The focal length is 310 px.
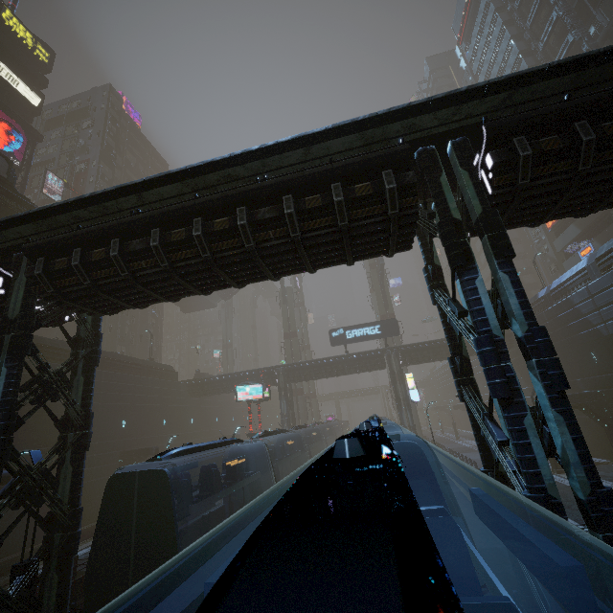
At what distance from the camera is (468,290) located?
7.00m

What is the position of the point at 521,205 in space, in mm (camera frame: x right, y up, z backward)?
(5755, 2704, -8203)

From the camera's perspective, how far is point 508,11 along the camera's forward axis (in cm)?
4134

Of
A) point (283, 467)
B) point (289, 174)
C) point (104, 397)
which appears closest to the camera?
point (289, 174)

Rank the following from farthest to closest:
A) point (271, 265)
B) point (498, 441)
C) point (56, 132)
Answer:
point (56, 132) > point (271, 265) > point (498, 441)

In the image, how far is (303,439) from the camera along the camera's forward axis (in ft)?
77.8

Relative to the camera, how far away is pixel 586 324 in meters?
22.2

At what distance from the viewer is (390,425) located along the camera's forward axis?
14.0 m

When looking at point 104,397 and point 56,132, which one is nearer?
point 104,397

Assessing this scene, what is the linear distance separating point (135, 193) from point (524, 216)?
11190 millimetres

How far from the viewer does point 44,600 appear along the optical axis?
9.25m

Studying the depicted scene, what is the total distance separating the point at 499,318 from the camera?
7.87 m

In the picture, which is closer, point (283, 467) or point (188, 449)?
point (188, 449)

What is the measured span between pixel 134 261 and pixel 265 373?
30.0 meters

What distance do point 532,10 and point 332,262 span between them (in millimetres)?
49999

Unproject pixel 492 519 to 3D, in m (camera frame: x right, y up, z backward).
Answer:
(1.72, -1.96, -2.82)

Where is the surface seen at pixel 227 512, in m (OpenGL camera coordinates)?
(-3.65, -9.53, -14.16)

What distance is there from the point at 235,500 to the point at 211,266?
1241 cm

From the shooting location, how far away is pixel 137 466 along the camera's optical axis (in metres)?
29.5

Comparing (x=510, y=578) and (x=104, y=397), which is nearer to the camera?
(x=510, y=578)

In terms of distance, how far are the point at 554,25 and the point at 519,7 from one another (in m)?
8.31

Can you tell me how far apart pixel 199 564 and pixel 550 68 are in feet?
49.6

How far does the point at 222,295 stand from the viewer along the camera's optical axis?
49.6 metres
